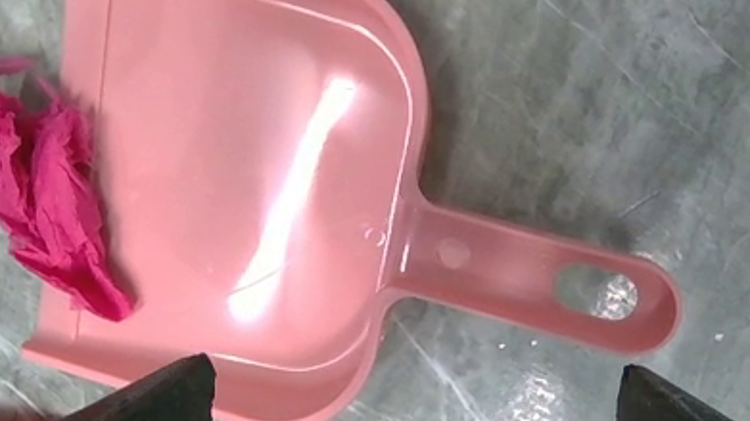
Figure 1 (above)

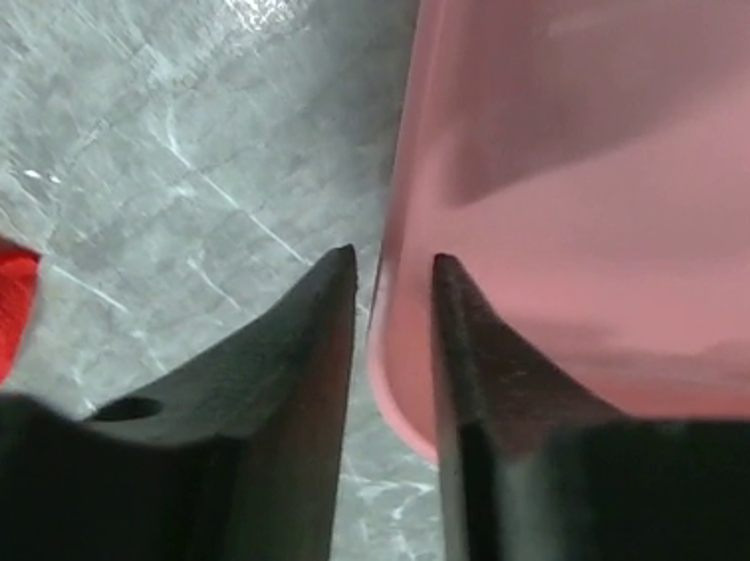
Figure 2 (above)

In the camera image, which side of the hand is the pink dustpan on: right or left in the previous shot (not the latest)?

left

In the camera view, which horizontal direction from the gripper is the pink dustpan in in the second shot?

right

